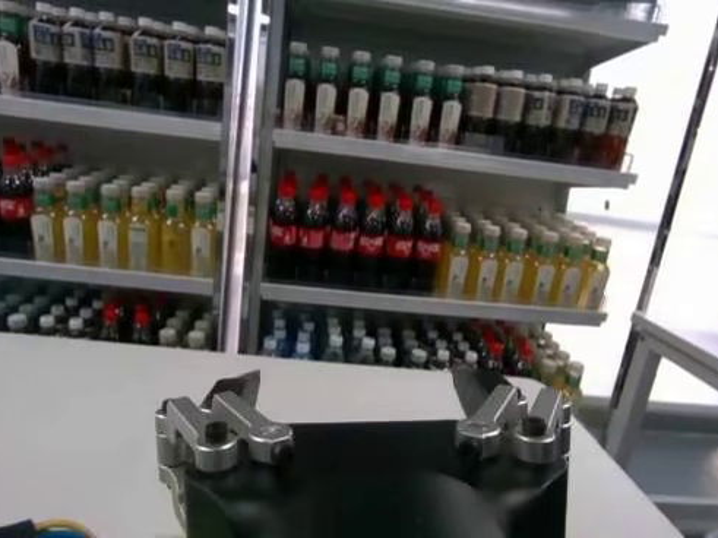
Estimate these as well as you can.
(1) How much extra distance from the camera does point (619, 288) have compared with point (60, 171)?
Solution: Roughly 0.645 meters.
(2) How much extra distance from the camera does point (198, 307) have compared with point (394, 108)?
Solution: Roughly 0.198 meters.
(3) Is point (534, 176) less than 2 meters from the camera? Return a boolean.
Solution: True
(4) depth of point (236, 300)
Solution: Roughly 1.041 meters.
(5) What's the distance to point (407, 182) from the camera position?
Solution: Roughly 1.470 meters.
